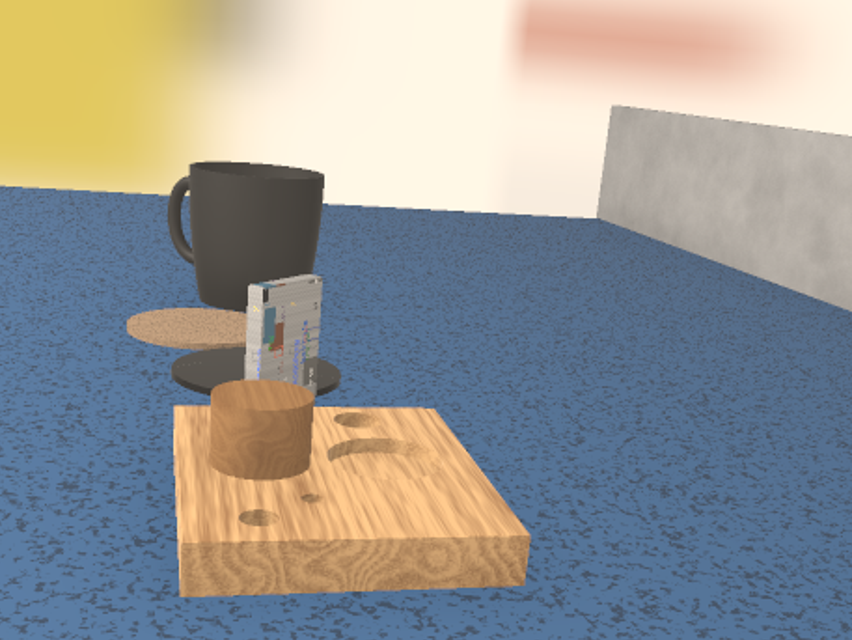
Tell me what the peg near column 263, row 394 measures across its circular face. 4.0 centimetres
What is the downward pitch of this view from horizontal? 13 deg
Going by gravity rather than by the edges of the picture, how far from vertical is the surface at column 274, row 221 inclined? 3 deg
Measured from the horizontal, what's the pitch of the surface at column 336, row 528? 1 deg
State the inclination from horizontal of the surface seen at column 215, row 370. 0 deg
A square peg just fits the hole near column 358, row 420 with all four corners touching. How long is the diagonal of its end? 2.2 centimetres
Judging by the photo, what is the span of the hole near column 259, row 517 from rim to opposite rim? 1.4 centimetres
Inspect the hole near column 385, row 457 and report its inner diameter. 4.8 centimetres
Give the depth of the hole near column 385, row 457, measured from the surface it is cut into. 0.7 centimetres
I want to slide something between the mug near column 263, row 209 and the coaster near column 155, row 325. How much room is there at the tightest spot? 1.6 centimetres
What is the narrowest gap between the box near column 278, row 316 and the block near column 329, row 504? 2.9 centimetres
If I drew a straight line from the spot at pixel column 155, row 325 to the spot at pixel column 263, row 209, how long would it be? 11.2 centimetres
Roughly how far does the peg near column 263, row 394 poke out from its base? 2.8 centimetres
